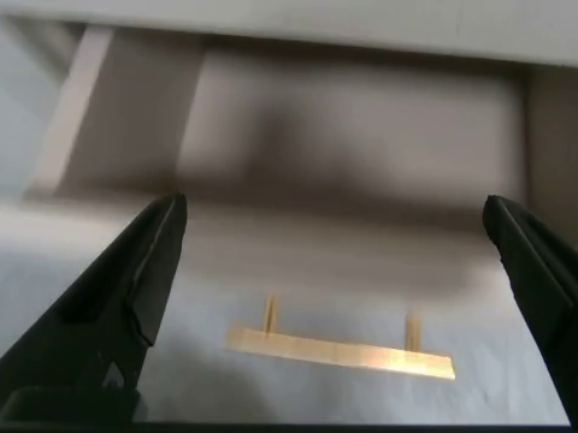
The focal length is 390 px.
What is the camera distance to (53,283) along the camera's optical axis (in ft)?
2.43

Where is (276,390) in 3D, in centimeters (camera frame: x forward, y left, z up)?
(63.9, 2.1, -28.3)

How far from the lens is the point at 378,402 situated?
624 mm

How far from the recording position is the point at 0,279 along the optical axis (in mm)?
753

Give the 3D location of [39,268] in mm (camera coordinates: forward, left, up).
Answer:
(753, 465, -98)

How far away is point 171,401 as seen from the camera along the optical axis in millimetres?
649

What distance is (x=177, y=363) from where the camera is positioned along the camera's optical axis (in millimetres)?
668

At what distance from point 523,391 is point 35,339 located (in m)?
0.73

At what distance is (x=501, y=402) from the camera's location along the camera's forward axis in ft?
2.02

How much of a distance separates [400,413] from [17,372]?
0.65 m

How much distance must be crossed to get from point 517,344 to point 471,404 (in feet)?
0.42

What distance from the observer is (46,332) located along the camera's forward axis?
0.282 feet

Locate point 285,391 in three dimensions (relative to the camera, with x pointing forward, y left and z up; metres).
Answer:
(0.637, 0.005, -0.285)

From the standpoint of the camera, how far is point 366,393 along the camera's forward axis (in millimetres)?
628

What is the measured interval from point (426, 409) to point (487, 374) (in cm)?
11.5

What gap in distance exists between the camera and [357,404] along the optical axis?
62.3cm
